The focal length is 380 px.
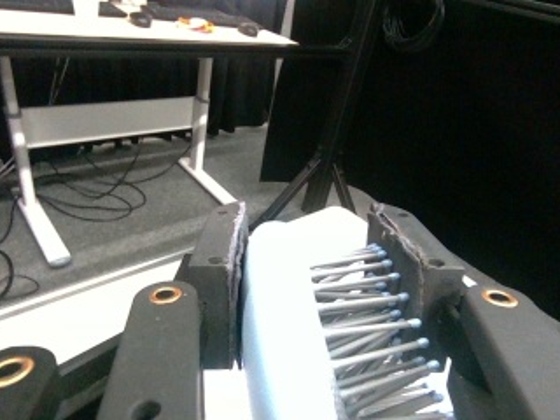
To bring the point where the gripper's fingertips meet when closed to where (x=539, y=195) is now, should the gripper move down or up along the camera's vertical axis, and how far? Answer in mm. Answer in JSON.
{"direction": "up", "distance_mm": 51}

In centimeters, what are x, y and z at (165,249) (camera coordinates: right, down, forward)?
(-42.5, 14.6, 140.3)

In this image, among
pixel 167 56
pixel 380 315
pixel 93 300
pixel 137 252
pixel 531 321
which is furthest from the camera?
pixel 137 252

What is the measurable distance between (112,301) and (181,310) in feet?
1.24

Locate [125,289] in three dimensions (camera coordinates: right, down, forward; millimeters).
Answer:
(-172, 89, 420)

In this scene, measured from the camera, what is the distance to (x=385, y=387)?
79 mm

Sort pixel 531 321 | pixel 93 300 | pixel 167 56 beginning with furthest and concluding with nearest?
pixel 167 56 > pixel 93 300 > pixel 531 321

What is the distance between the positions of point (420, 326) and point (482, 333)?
0.058 feet

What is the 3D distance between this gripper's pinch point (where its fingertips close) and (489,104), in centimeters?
125.9

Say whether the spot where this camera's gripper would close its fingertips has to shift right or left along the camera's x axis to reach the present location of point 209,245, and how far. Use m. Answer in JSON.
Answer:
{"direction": "left", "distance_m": 0.024}

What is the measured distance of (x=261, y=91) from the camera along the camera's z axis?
2.30 m

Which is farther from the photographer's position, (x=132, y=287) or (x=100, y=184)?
(x=100, y=184)

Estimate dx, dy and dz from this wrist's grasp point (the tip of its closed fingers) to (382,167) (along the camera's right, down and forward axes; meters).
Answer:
(0.393, -0.176, 1.382)

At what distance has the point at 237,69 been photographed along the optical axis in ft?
6.80

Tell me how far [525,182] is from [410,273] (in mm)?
1259

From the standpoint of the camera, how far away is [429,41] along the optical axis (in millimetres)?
1236

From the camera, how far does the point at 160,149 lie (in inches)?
78.39

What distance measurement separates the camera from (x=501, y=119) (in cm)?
113.8

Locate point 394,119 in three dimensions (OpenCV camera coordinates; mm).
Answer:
(420, -331, 1398)

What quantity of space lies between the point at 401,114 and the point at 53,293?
1.30 m

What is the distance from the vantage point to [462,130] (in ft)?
4.04

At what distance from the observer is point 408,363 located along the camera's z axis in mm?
81

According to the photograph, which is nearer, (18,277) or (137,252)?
(18,277)

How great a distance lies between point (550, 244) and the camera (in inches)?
43.98

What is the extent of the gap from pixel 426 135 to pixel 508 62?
0.32 m

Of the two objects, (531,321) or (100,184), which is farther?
(100,184)

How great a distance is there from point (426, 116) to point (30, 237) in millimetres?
1443
